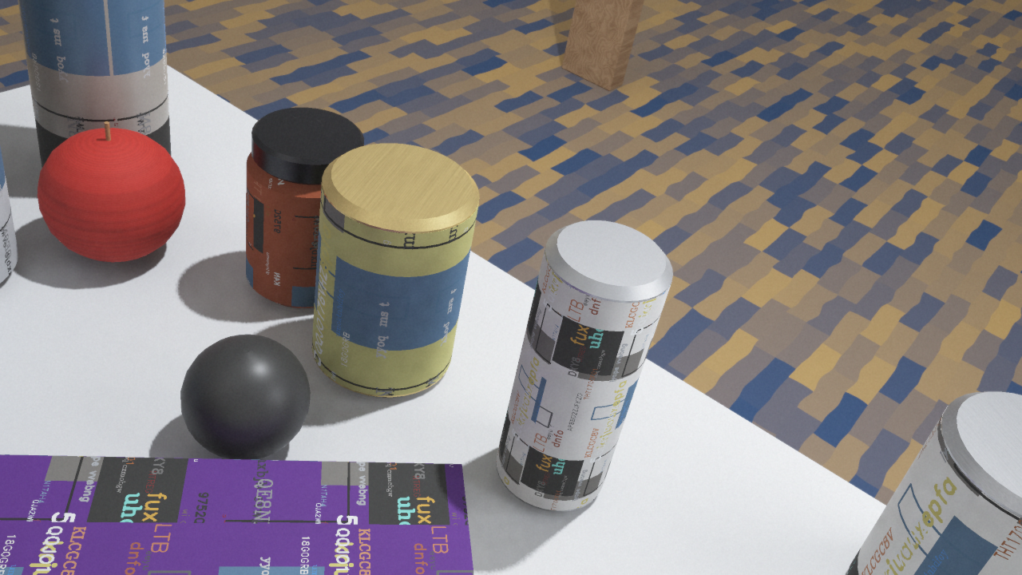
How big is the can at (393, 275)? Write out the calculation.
Physical span ≈ 12.6 cm
Endpoints: (384, 396), (403, 143)
Span in the image = √((403 − 384)² + (396 − 143)²) = 254 px
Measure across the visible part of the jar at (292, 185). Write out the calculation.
Physical span ≈ 10.5 cm
Endpoints: (259, 293), (316, 109)
Span in the image = √((316 − 259)² + (293 − 109)²) = 193 px
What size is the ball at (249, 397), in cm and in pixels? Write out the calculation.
Physical span ≈ 5.4 cm
Endpoints: (180, 397), (309, 397)
Span in the image = 309 − 180 = 129 px
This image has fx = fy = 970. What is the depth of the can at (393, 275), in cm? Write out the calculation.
Depth = focal length × physical span ÷ span in the image = 970 × 12.6 ÷ 254 = 48.1 cm
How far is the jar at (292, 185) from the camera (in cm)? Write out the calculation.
Depth = focal length × physical span ÷ span in the image = 970 × 10.5 ÷ 193 = 52.8 cm
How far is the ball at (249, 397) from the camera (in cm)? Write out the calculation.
Depth = focal length × physical span ÷ span in the image = 970 × 5.4 ÷ 129 = 40.6 cm
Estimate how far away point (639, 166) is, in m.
2.23
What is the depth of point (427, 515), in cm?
41.0
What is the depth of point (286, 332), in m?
0.52
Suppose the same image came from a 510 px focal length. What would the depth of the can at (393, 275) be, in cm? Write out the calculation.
Depth = focal length × physical span ÷ span in the image = 510 × 12.6 ÷ 254 = 25.3 cm
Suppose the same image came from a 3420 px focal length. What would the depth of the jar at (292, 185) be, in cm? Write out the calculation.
Depth = focal length × physical span ÷ span in the image = 3420 × 10.5 ÷ 193 = 186.1 cm
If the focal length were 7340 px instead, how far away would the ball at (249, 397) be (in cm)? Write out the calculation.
Depth = focal length × physical span ÷ span in the image = 7340 × 5.4 ÷ 129 = 307.3 cm
